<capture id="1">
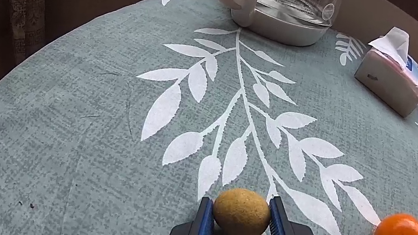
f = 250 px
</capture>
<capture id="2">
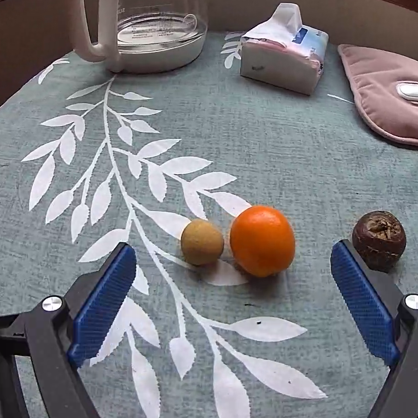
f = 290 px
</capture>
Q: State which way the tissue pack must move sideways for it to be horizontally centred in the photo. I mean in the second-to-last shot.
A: Left.
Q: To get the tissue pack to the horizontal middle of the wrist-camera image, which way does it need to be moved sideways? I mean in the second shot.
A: Left.
